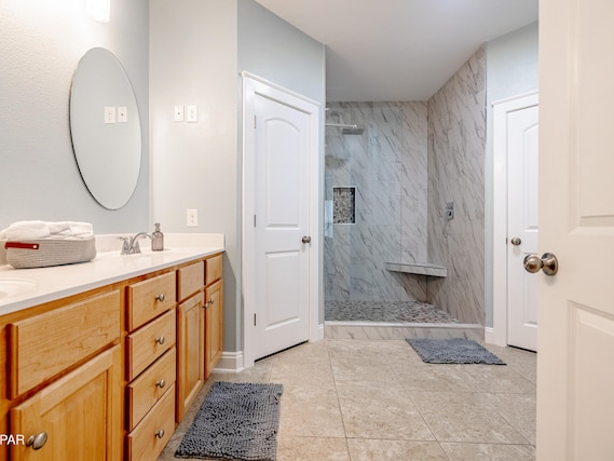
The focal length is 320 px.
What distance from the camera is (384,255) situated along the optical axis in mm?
4429

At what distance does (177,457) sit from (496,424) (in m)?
1.52

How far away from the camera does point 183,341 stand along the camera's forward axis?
58.4 inches

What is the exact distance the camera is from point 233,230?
86.2 inches

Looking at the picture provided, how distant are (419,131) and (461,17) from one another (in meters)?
1.92

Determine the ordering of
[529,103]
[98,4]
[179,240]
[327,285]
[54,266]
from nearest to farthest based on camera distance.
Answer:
[54,266] → [98,4] → [179,240] → [529,103] → [327,285]

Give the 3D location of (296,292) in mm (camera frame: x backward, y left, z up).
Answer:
(-2655, 93, -508)

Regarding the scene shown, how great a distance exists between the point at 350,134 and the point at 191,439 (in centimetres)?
392

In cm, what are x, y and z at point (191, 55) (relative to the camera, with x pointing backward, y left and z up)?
(-217, 80, 120)

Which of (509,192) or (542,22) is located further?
(509,192)

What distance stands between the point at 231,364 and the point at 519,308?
2.31m

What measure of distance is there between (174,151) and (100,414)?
1732 millimetres

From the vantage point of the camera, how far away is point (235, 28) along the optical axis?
2169mm

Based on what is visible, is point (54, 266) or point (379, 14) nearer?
point (54, 266)

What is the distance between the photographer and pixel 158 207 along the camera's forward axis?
86.4 inches

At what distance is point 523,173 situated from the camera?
2.66 m

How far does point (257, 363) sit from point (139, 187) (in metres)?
1.47

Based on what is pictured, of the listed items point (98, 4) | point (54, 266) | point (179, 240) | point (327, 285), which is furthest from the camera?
point (327, 285)

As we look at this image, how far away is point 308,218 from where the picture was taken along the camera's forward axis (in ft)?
8.96

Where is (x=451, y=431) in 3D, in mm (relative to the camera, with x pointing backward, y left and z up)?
(-1580, -692, -964)

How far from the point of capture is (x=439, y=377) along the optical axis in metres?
2.17

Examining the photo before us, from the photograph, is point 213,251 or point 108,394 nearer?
point 108,394

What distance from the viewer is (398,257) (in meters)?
4.41
